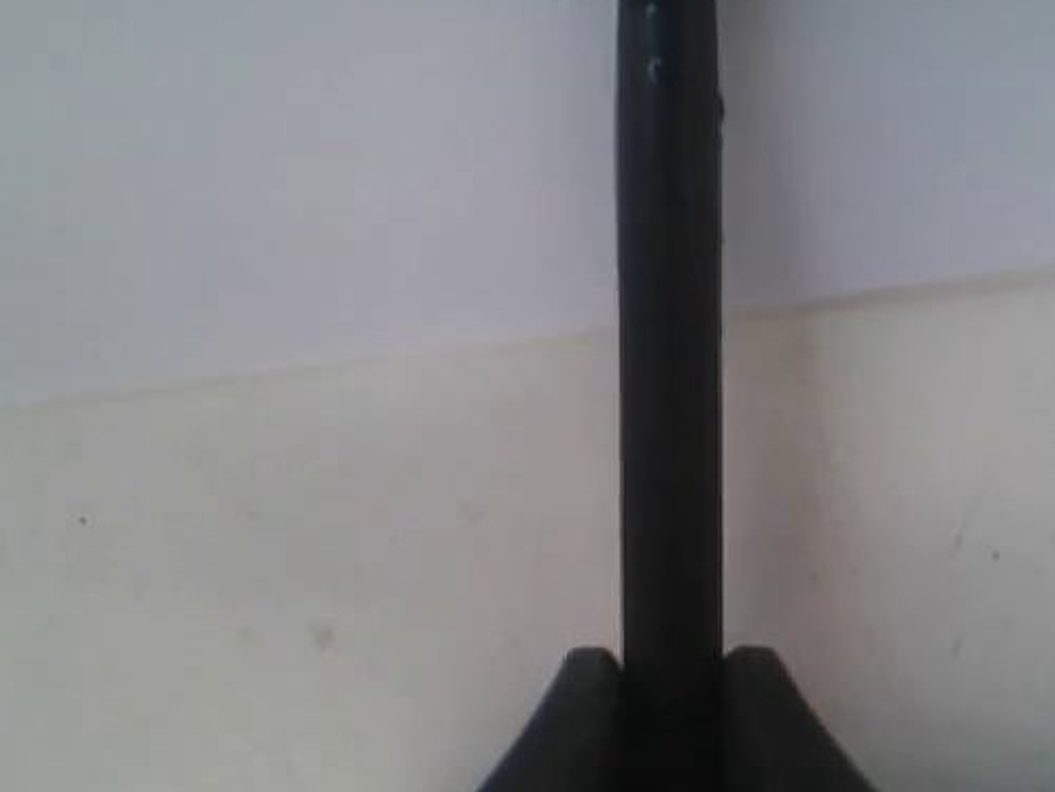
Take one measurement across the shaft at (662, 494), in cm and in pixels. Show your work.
Actual size ≈ 1.0 cm
Edge pixels: (621, 494), (721, 494)
Size in the image = 721 − 621 = 100 px
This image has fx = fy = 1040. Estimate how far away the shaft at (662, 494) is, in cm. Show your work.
Depth = focal length × actual size ÷ size in the image = 1040 × 1.0 ÷ 100 = 10.4 cm
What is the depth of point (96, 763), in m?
0.163
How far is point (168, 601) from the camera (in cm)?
16.3
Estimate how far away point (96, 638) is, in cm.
16.6
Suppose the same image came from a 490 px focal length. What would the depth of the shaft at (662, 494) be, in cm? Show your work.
Depth = focal length × actual size ÷ size in the image = 490 × 1.0 ÷ 100 = 4.9 cm
